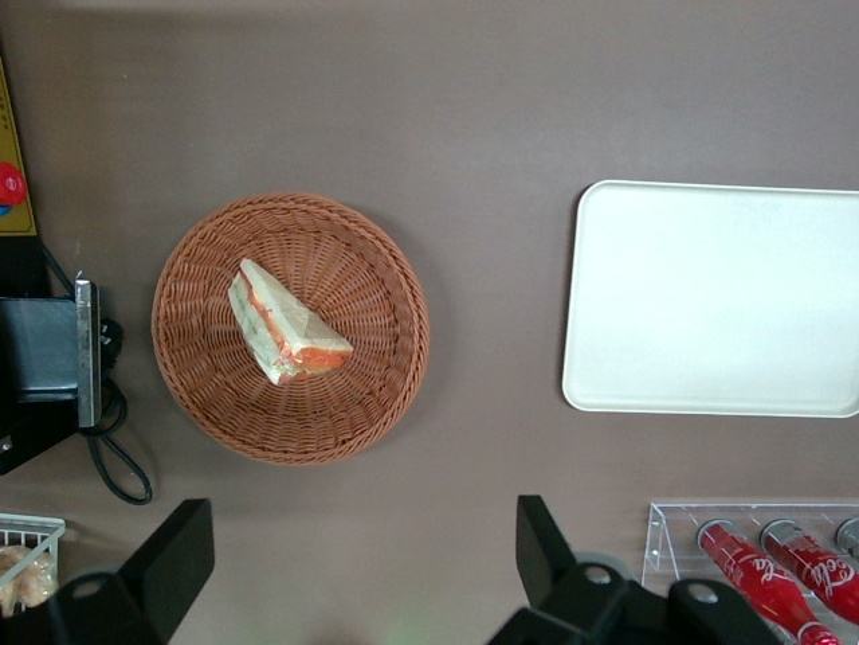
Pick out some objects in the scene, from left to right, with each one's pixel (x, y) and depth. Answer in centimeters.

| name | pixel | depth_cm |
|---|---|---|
| white plastic basket | [40, 534] | 63.0 |
| wrapped sandwich | [287, 340] | 48.1 |
| round wicker basket | [329, 254] | 57.0 |
| clear plastic bin | [673, 552] | 66.9 |
| white rectangular tray | [685, 297] | 60.0 |
| red soda bottle | [767, 586] | 55.7 |
| red soda bottle | [835, 582] | 57.8 |

